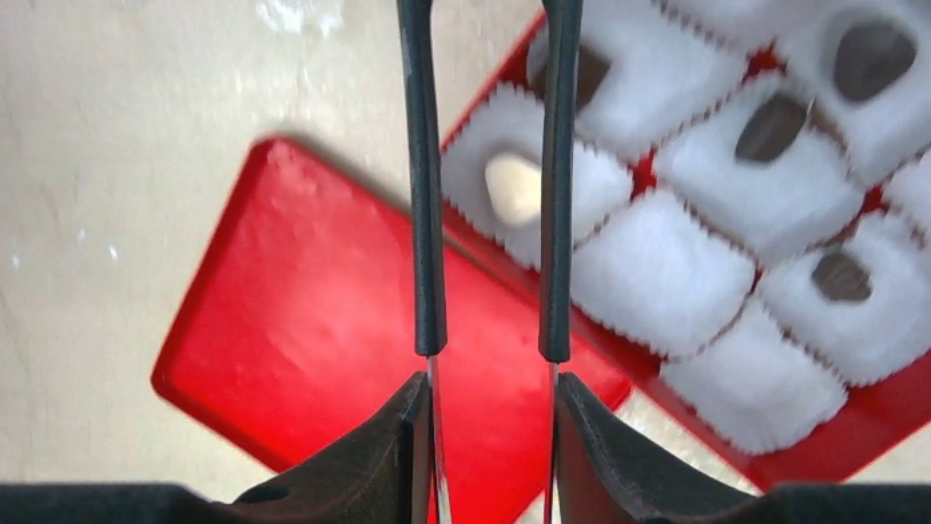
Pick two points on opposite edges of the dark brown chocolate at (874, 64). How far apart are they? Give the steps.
Real size ≈ 2.9 cm
Edges: (845, 35), (892, 82)
Apparent size = √((892 - 845)² + (82 - 35)²) = 66 px
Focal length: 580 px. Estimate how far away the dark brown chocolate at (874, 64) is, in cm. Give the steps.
Depth = focal length · real size / apparent size = 580 · 2.9 / 66 = 25.5 cm
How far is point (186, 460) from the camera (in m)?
0.409
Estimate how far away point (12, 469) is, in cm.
43.6
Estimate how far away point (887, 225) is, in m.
0.274
